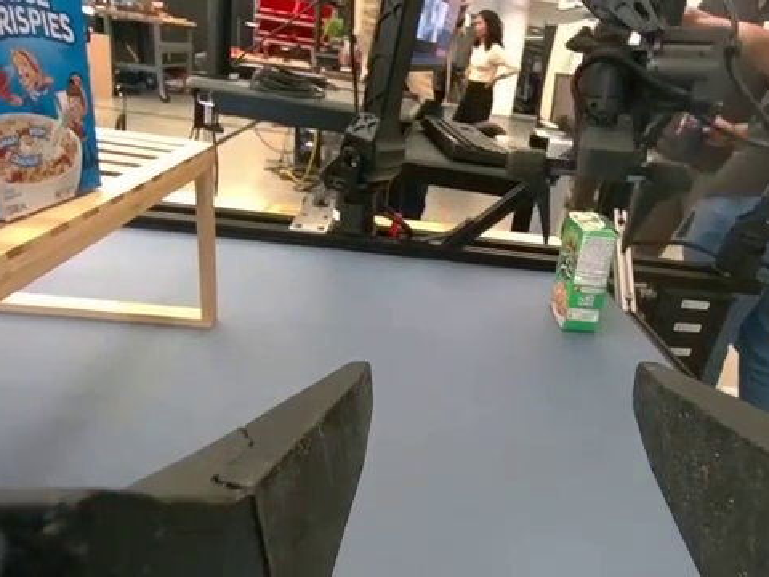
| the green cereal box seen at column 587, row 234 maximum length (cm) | 13.2 |
